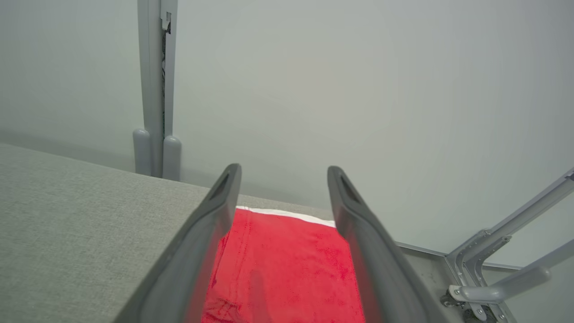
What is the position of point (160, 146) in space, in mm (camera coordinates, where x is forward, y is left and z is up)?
(519, 294, 28)

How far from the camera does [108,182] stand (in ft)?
0.80

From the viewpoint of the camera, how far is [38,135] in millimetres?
485

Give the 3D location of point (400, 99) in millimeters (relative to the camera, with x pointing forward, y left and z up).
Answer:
(459, -246, 126)

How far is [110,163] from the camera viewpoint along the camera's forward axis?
54.2 centimetres

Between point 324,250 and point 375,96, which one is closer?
point 324,250

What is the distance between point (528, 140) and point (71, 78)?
3.344 feet

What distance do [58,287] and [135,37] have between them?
0.40 m

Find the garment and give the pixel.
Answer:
[287,269]

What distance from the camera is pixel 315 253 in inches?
9.16

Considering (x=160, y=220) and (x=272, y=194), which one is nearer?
(x=160, y=220)

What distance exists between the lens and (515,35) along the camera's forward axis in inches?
14.35

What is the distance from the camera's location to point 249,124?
0.49m

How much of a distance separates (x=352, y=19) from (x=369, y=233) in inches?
16.07

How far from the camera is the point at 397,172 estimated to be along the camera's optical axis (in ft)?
1.90

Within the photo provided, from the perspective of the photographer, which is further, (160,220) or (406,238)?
(406,238)

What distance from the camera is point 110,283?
0.17 meters

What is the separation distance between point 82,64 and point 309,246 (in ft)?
1.70
